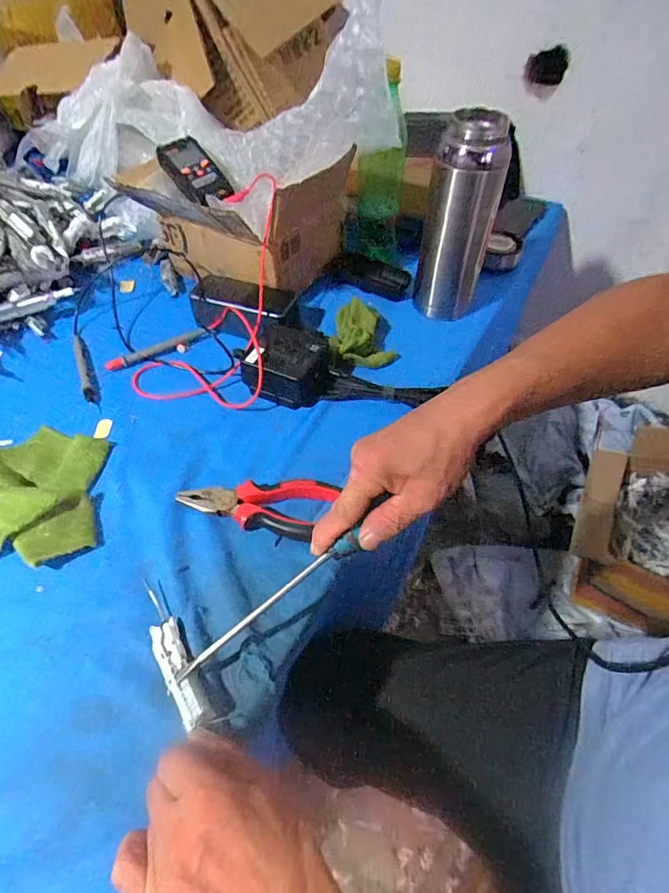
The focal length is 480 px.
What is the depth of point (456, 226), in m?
0.515
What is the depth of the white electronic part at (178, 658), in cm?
35.8
